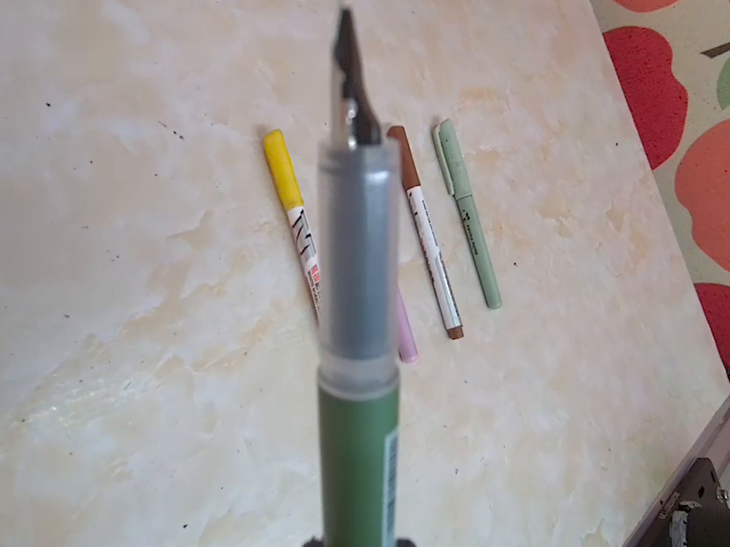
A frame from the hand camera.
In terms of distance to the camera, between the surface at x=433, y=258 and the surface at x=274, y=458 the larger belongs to the surface at x=433, y=258.
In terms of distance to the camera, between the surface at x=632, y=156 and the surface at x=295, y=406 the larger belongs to the surface at x=632, y=156.
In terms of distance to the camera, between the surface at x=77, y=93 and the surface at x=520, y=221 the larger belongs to the surface at x=520, y=221.
